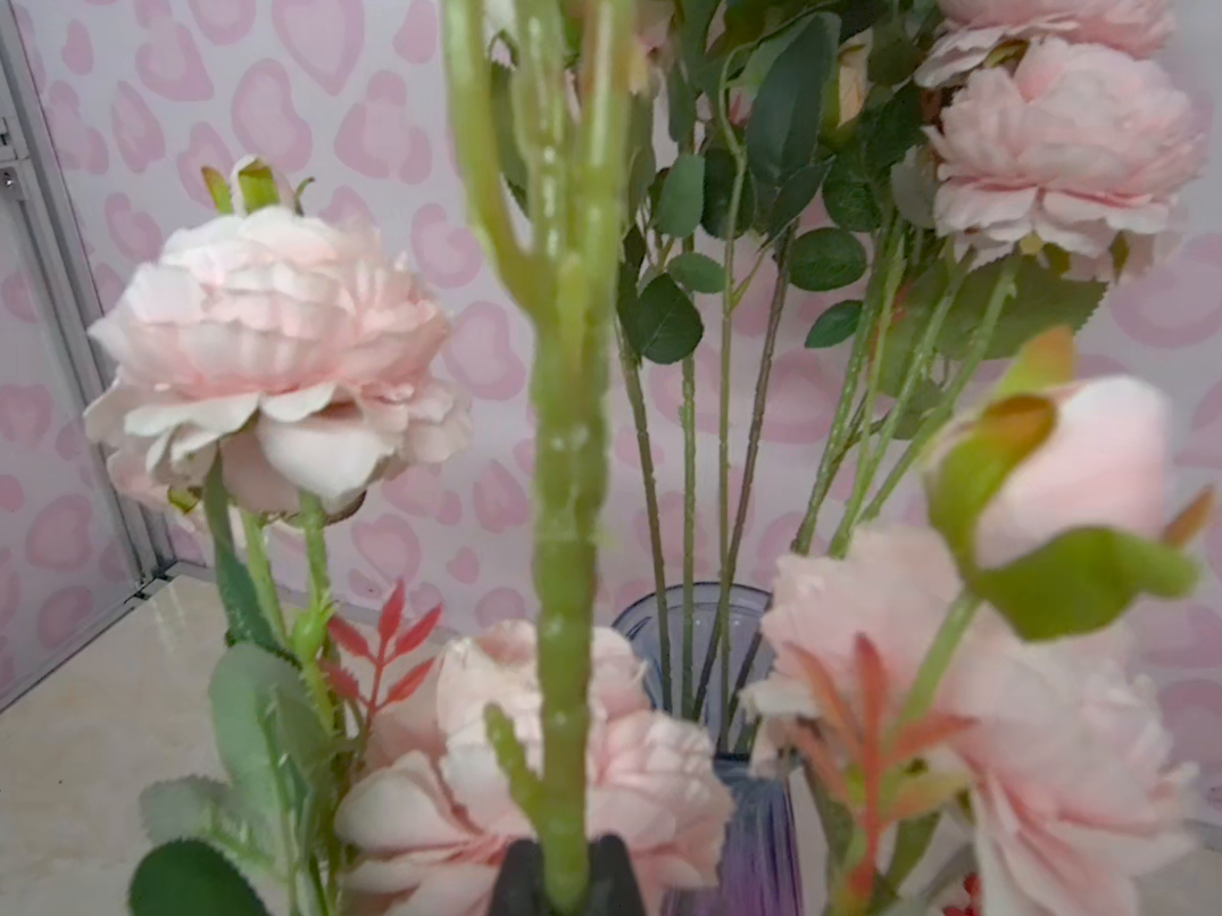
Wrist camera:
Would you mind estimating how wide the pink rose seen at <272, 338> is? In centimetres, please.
5.9
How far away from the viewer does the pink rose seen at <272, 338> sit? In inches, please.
5.4
